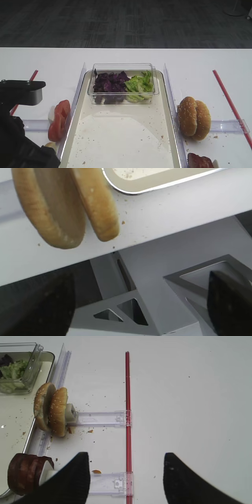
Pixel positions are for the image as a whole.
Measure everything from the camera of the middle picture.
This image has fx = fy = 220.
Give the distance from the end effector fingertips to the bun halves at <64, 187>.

4.0 in

